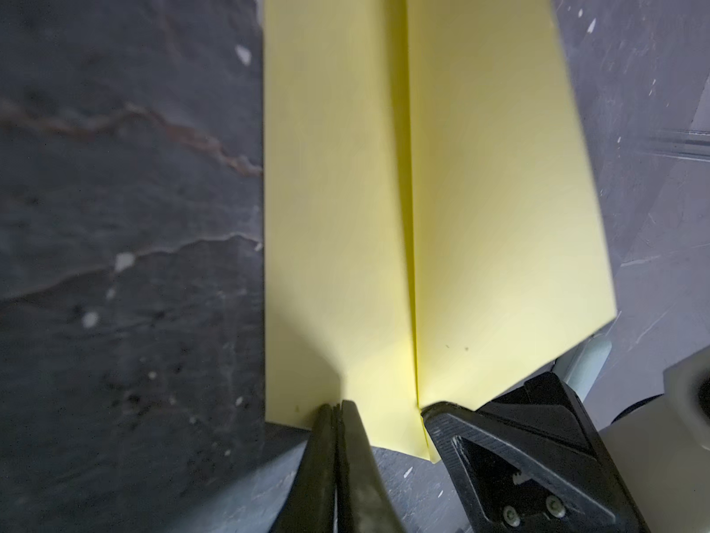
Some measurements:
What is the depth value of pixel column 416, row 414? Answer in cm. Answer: 14.1 centimeters
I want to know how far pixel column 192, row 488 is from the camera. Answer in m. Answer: 0.071 meters
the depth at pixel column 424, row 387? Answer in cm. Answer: 13.2 centimeters
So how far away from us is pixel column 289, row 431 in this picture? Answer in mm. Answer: 88 millimeters
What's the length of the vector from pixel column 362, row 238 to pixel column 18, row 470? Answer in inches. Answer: 2.9 inches
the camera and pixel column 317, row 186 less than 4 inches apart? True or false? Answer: true
